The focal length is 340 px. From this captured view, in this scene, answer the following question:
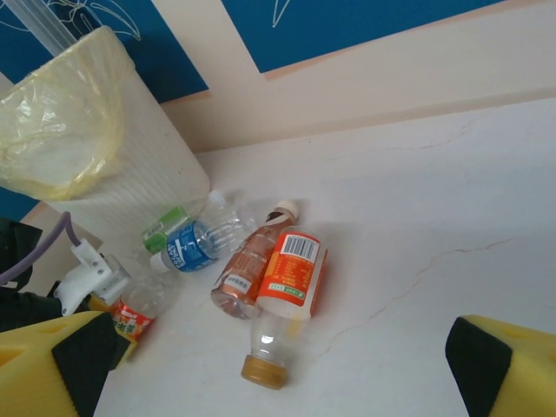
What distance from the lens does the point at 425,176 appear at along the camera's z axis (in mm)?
416

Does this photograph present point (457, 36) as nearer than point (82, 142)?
Yes

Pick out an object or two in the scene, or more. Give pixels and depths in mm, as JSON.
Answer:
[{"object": "bin", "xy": [131, 175], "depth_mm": 492}, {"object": "green-labelled bottle", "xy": [162, 230], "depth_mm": 511}]

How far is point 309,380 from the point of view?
316 millimetres

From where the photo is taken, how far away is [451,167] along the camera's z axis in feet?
1.337

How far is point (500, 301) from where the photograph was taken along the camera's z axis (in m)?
0.285

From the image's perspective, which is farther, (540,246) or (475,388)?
(540,246)

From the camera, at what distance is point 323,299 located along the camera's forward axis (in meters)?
0.367

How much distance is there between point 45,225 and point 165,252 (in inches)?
13.89

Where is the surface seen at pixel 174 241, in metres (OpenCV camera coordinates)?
(-0.139, 0.045, 0.463)

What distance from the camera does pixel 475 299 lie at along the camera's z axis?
0.971 feet

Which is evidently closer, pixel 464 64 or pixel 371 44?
pixel 464 64

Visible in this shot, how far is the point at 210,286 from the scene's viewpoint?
46.3cm

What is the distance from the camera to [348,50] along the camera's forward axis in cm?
47.1

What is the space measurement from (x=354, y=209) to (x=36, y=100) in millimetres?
400

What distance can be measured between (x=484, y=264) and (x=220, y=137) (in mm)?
558

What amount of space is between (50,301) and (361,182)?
40.1 cm

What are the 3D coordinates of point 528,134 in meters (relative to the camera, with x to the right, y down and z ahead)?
(0.288, -0.085, 0.386)
